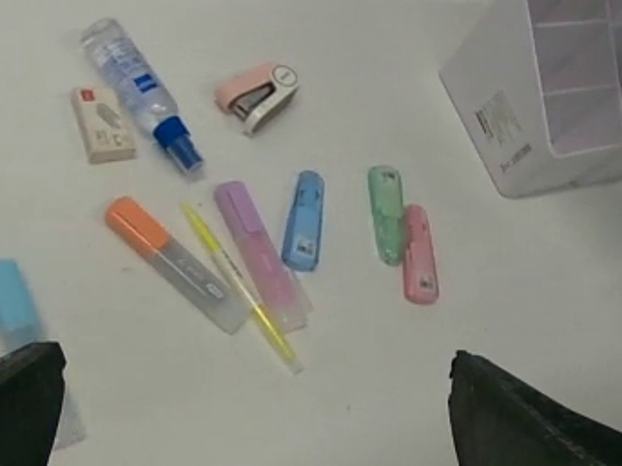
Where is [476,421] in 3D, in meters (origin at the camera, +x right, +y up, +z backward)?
(0.029, -0.034, -0.126)

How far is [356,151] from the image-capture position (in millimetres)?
600

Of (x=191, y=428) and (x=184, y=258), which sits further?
(x=184, y=258)

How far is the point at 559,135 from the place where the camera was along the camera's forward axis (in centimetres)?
68.0

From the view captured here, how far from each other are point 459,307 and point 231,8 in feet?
1.037

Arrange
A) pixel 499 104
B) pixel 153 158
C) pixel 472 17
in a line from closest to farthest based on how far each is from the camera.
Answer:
pixel 153 158, pixel 499 104, pixel 472 17

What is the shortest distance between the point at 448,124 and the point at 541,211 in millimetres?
116

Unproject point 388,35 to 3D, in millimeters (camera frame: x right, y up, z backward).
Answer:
(73, 185, -686)

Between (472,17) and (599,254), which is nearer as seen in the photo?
(599,254)

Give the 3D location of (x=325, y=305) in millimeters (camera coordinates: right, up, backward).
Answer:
(10, -53, -518)

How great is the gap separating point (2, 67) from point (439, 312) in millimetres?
369

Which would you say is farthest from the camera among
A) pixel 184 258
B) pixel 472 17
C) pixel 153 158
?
pixel 472 17

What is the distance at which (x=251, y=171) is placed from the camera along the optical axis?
1.793 ft

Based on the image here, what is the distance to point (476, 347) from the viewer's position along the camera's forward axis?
0.557 meters

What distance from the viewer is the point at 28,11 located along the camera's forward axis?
0.531m

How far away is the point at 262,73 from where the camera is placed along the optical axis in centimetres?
56.4

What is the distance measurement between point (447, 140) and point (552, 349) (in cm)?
20.4

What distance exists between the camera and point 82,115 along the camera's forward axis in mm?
493

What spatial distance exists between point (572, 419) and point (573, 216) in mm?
611

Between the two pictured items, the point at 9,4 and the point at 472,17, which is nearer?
the point at 9,4

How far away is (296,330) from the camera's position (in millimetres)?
498

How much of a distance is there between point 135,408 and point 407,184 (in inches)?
11.80

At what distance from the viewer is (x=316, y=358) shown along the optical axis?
0.494m
